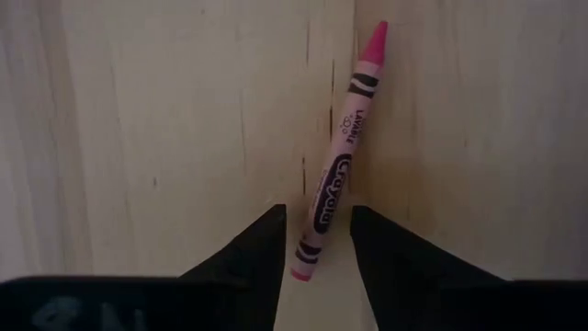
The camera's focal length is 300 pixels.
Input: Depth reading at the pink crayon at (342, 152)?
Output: That's 9 cm.
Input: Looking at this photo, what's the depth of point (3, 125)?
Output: Looks like 11 cm.
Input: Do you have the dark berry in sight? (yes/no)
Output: no
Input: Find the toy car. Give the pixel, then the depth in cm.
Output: This image doesn't seem to have a toy car in it.
